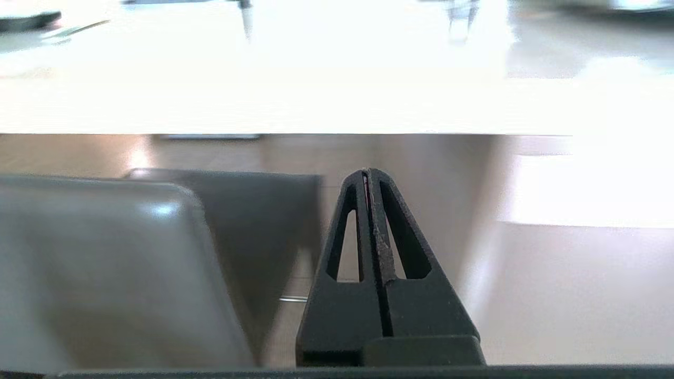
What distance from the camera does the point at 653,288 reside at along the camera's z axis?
563 mm

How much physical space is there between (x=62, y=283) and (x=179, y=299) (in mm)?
97

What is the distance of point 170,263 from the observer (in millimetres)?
246

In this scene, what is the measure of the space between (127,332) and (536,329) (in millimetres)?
533

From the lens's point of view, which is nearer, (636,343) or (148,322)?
(148,322)

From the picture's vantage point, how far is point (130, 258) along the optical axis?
24.6cm

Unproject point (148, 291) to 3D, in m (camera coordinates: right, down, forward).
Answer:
(-0.150, 0.079, 0.263)

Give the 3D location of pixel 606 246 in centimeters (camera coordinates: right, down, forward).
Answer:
(51.7, 10.7, 65.1)

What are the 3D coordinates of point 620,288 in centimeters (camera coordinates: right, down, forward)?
(47.1, 16.3, 56.5)

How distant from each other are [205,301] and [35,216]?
0.13 m

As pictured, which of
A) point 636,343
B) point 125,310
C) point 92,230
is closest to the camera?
point 92,230

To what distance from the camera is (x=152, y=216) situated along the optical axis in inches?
8.92

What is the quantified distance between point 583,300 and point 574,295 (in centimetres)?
1.3

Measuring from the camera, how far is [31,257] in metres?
0.26

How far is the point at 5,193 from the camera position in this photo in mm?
226

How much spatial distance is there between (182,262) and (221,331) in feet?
0.29

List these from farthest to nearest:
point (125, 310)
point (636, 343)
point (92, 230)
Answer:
point (636, 343) > point (125, 310) > point (92, 230)

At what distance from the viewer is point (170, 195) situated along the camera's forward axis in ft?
0.74

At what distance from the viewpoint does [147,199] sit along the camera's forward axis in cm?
22.2

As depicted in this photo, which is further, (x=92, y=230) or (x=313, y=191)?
(x=313, y=191)

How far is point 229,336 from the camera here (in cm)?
30.9

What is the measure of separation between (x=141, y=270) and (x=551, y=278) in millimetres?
619

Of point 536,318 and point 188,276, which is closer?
point 188,276
